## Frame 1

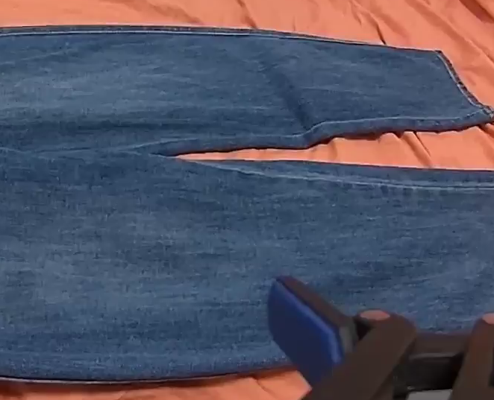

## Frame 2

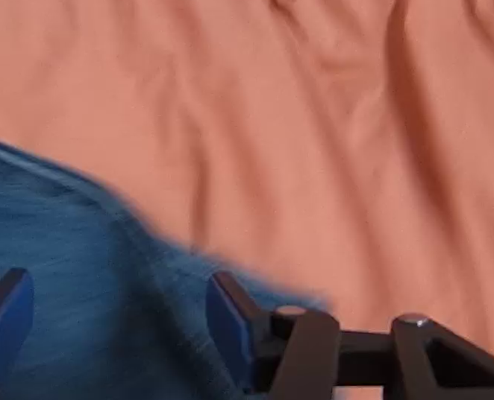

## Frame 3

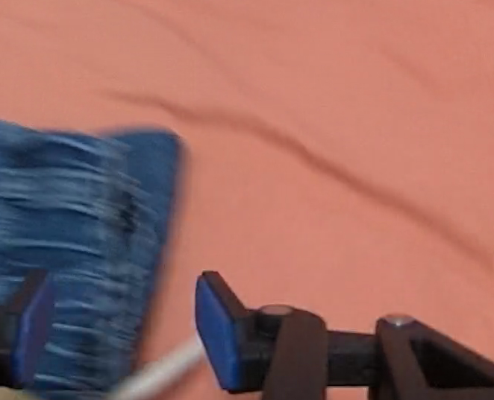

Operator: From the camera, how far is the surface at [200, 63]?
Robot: 13.6 in
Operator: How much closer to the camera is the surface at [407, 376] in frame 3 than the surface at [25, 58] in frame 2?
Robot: 6.1 in
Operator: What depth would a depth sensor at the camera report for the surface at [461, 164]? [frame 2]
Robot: 16.3 in
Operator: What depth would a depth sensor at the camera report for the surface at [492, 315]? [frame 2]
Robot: 15.1 in
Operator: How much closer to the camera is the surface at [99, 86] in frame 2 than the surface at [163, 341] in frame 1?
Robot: 4.2 in
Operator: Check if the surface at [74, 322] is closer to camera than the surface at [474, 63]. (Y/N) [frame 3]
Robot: Y
